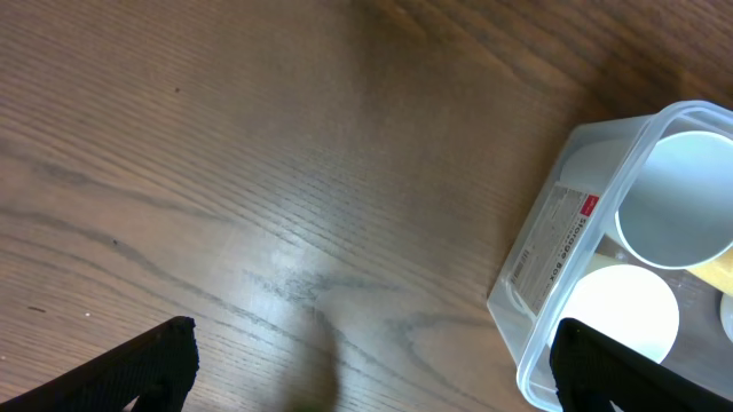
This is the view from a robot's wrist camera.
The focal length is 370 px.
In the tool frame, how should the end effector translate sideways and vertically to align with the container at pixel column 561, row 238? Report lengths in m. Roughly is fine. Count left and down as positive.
(-0.12, 0.04)
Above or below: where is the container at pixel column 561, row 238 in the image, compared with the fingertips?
above
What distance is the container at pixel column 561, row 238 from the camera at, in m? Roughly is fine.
0.22
